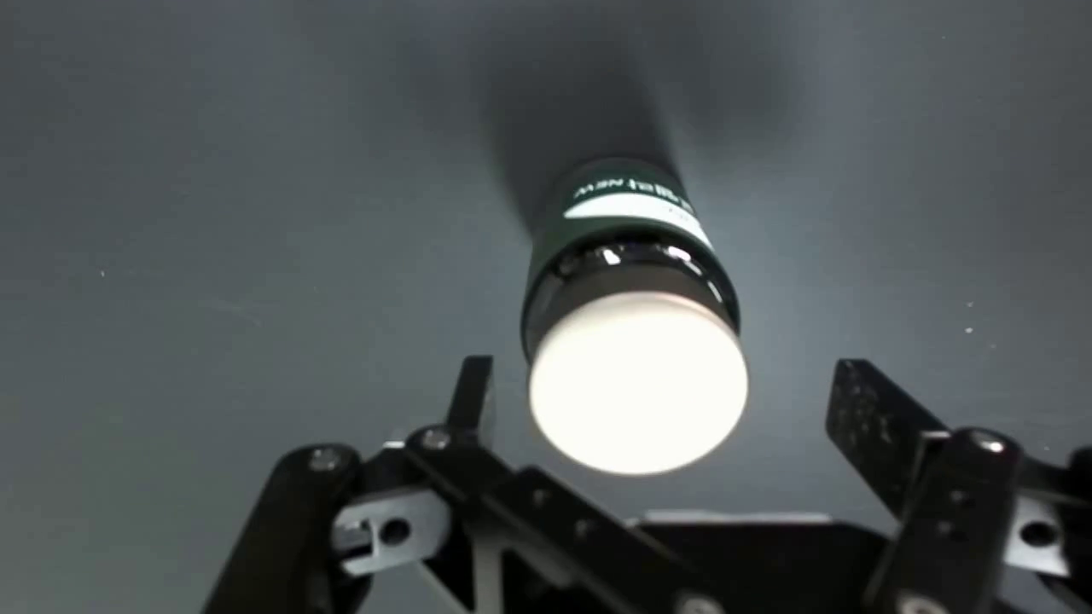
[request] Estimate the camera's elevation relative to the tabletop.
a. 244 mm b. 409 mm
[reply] a
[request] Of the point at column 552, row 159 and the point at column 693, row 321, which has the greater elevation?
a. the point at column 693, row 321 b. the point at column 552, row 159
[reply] a
